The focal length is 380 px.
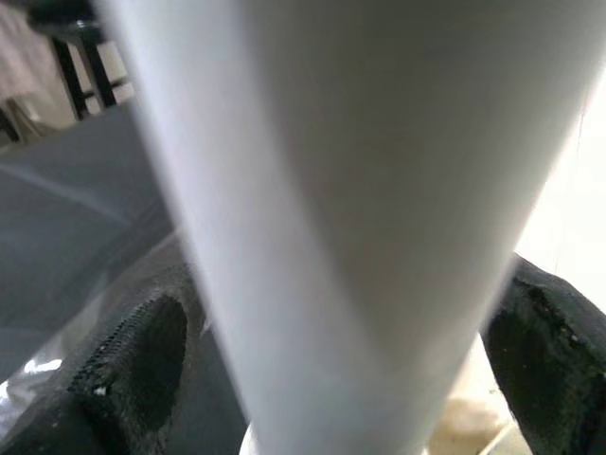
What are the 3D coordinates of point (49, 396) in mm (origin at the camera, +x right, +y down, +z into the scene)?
(-37, 25, 56)

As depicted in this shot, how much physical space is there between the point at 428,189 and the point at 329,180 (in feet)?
0.056

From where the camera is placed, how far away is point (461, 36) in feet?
0.200

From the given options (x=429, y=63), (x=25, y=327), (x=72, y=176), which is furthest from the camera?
(x=72, y=176)

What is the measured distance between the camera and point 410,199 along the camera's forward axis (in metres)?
0.062

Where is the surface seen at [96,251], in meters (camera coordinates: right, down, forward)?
(-0.118, 0.016, 0.216)

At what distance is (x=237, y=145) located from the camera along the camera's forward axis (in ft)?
0.206

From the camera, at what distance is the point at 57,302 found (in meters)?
0.193

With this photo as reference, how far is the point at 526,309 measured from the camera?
69 millimetres

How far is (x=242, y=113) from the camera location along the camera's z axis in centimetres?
5.8

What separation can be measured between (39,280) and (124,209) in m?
0.061

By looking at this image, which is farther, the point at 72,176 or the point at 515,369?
the point at 72,176

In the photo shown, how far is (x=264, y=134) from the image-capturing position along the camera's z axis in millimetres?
60

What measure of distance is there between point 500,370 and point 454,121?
0.164 ft

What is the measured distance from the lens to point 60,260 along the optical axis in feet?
0.698

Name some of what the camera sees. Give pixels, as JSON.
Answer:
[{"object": "leg", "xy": [350, 238]}]

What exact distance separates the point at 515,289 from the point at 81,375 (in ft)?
0.243

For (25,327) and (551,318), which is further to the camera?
(25,327)
